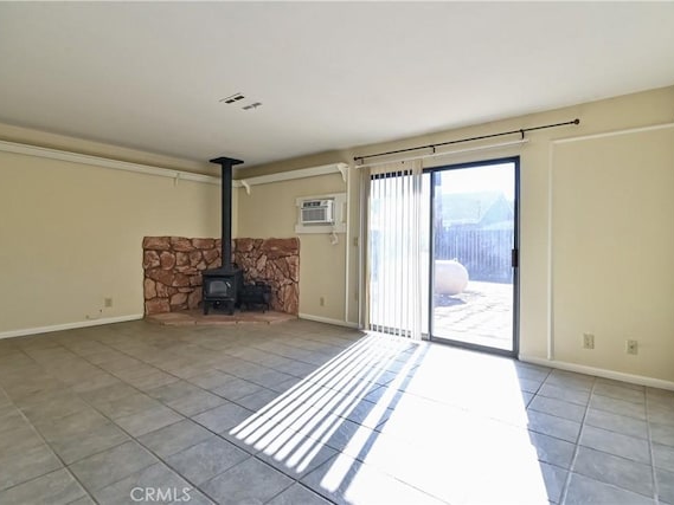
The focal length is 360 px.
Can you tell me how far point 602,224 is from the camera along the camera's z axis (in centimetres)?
316

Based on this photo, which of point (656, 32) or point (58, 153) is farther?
point (58, 153)

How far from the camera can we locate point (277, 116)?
3.70m

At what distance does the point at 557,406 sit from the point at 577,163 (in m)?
2.09

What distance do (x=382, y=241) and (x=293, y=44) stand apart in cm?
265

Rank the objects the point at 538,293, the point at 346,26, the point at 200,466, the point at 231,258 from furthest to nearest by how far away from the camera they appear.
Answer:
the point at 231,258 → the point at 538,293 → the point at 346,26 → the point at 200,466

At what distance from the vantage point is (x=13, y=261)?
4091 millimetres

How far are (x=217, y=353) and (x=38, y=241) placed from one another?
2676mm

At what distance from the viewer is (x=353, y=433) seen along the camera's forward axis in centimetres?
218

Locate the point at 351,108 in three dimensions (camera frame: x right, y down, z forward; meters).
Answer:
(0.13, -1.37, 3.46)

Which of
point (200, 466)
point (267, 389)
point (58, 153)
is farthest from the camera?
point (58, 153)

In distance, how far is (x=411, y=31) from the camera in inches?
86.7

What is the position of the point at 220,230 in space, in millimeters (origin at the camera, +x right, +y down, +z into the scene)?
(-1982, -383, 6141)

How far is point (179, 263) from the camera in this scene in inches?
224

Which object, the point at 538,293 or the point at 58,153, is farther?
the point at 58,153

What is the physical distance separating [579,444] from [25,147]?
5.81m

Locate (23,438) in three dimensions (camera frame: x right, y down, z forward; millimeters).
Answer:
(-1783, 1056, 2022)

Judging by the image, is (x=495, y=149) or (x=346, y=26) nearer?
(x=346, y=26)

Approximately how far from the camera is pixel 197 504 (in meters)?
1.54

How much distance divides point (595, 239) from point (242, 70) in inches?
128

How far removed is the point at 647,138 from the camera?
9.79 ft

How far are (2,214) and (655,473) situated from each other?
5962mm

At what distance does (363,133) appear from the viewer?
4.25m
